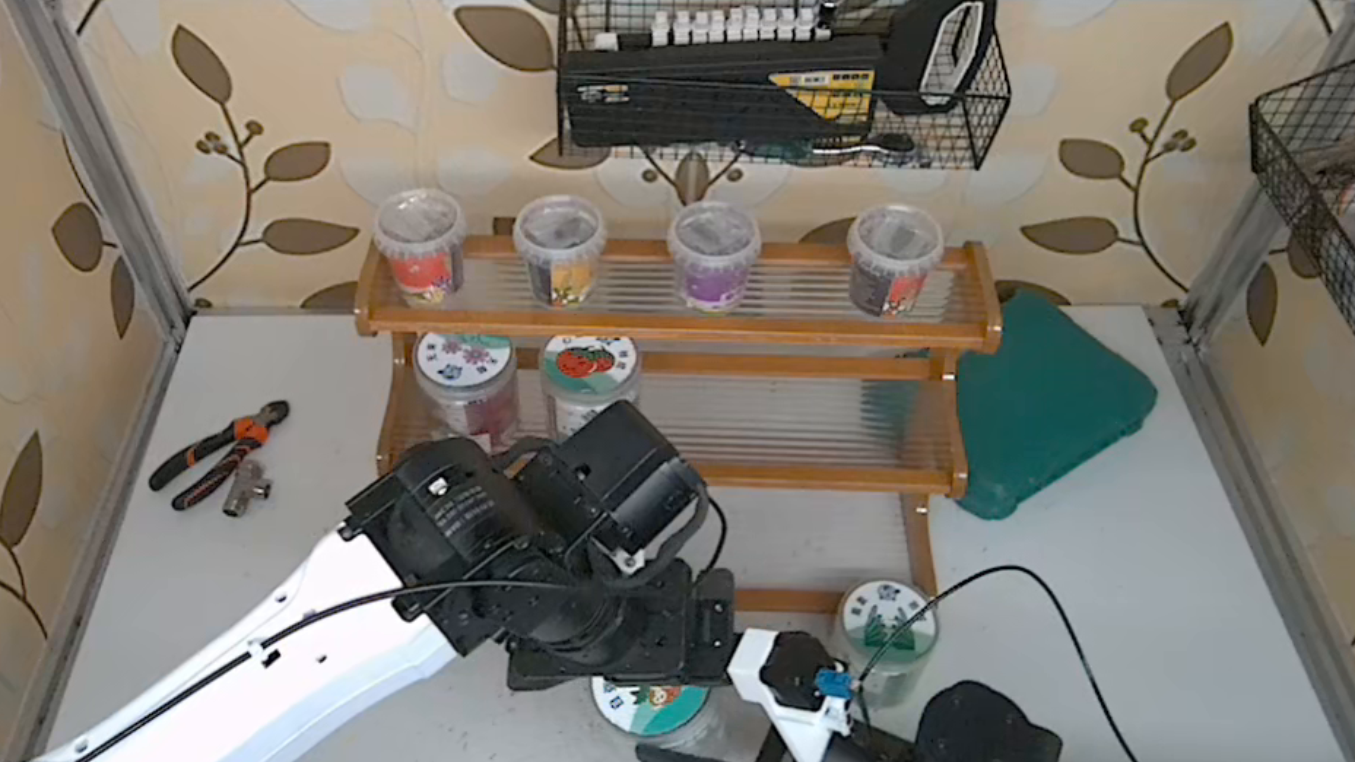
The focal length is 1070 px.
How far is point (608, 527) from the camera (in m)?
0.511
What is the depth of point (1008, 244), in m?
1.205
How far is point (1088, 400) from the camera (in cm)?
110.6
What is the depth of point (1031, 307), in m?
1.186
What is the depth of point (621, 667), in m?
0.590
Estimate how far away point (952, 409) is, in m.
0.920
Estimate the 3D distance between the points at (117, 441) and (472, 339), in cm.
52.4
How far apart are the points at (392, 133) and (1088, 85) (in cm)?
68.4
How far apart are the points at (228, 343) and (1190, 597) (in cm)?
102.8
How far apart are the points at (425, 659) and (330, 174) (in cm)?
79.2
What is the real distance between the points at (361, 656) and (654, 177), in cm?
79.2
